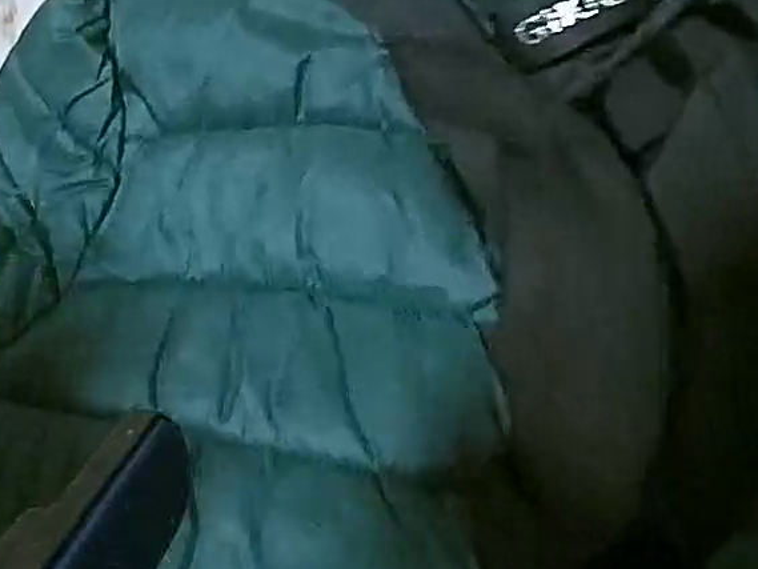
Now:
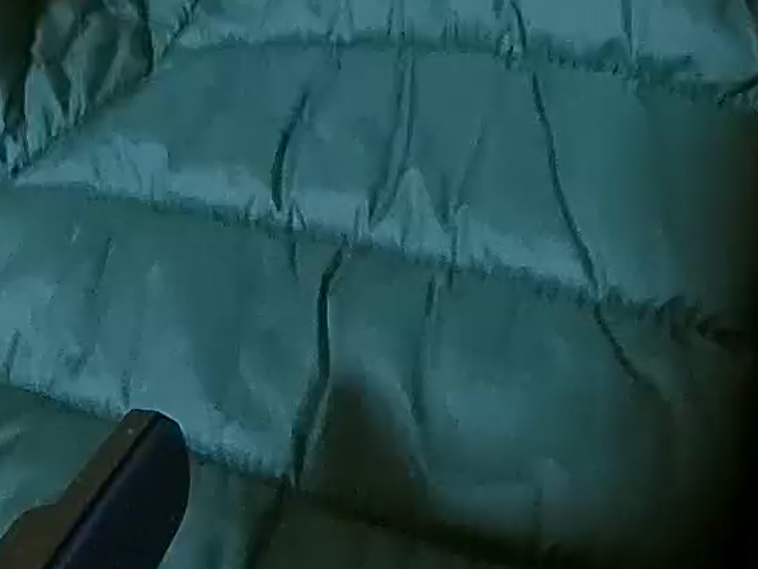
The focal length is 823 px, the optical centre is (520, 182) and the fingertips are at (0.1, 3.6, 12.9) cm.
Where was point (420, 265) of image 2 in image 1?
[254, 452]
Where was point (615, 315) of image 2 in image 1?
[388, 483]
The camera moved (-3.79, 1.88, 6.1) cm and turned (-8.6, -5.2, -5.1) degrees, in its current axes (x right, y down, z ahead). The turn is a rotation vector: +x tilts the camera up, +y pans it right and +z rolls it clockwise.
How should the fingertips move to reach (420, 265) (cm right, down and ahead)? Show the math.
Same point in image 1: (254, 452)
Lens distortion: too large to triangulate
Depth: about 16.0 cm
Right of the camera = (x - centre x) * depth / focal length = (420 - 520) * 16.0 / 823 = -1.9 cm
Down from the camera = (y - centre y) * depth / focal length = (265 - 182) * 16.0 / 823 = 1.6 cm
Offset = (right, down, depth) - fingertips = (-1.9, 1.6, 16.0) - (0.1, 3.6, 12.9) = (-2.0, -2.0, 3.1) cm
Between the fingers? no
